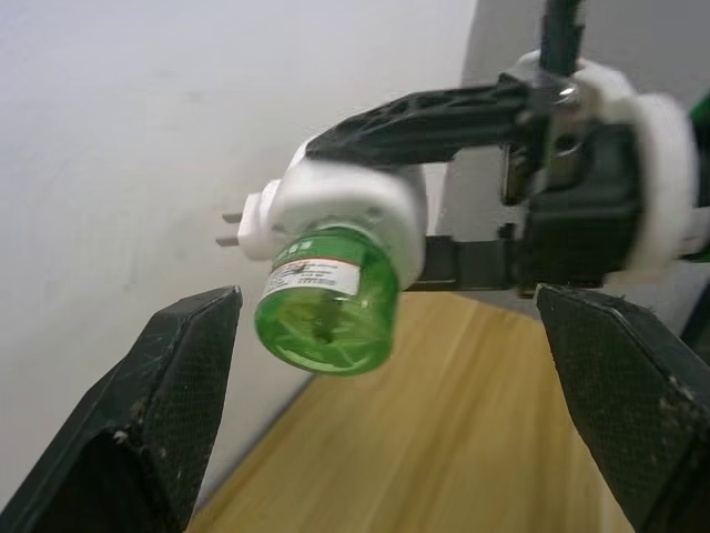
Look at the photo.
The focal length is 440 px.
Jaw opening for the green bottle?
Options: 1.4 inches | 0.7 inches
1.4 inches
